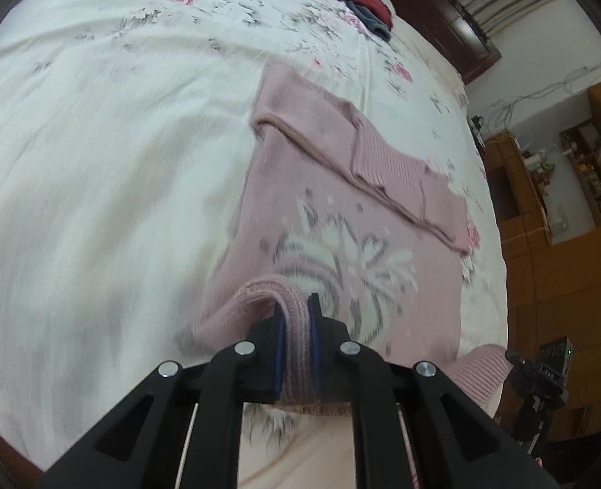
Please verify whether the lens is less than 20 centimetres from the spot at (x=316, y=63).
no

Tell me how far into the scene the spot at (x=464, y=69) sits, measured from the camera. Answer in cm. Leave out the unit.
114.3

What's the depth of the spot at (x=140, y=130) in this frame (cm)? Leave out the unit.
17.6

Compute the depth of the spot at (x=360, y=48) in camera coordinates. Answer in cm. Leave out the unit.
53.4

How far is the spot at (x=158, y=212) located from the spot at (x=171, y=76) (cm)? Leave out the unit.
17.5

